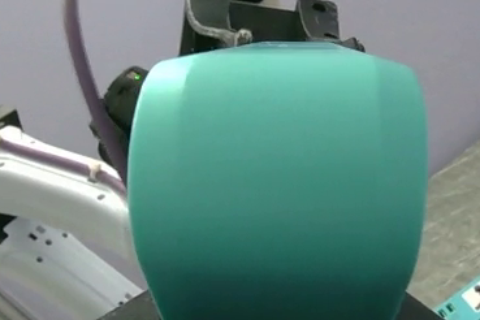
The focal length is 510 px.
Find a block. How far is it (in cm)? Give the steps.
Position in the image: (273, 240)
Endpoints: (139, 261), (415, 261)
Apparent span = 415 − 139 = 276 px
Real span ≈ 3.7 cm
Depth = focal length × real span ÷ apparent span = 510 × 3.7 ÷ 276 = 6.8 cm
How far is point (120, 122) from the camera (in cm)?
31.4
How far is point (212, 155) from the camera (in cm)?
6.5
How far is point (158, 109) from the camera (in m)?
0.067
